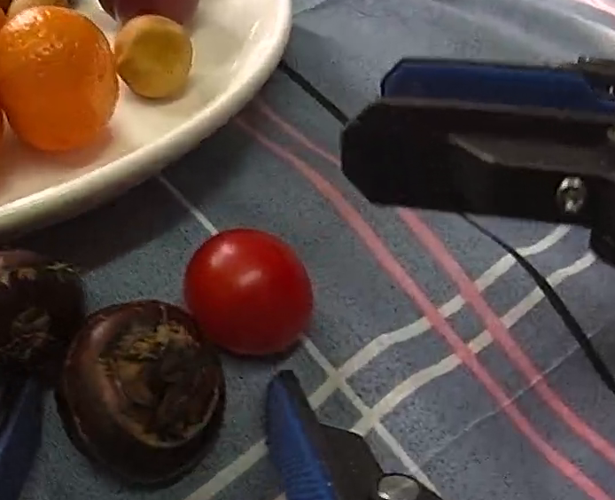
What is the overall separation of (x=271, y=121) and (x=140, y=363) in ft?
0.37

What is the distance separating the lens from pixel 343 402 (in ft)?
0.43

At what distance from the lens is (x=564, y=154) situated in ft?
0.26

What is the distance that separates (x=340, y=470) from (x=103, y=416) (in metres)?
0.04

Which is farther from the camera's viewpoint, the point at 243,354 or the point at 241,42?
the point at 241,42

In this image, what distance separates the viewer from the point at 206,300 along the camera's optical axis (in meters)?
0.12

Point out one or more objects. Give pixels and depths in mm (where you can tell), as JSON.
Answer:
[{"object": "white oval plate", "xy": [251, 41]}, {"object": "dark water chestnut", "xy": [143, 391]}, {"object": "shiny red tomato", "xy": [248, 290], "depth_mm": 117}]

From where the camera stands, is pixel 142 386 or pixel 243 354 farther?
pixel 243 354

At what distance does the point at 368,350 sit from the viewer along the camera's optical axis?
14.1 cm

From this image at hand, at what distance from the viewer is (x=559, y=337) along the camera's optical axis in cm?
15.2

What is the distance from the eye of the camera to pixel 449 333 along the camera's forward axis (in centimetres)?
14.9

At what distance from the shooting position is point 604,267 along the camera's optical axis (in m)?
0.17

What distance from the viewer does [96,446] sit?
0.316 ft

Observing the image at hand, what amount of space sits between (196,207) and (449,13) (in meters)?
0.18

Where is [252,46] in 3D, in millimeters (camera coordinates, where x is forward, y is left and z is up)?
(175, 16, 68)

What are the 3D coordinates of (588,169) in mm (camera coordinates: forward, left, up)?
(75, -44, 12)

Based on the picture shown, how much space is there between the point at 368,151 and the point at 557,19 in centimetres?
28.8

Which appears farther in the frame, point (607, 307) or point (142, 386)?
point (607, 307)
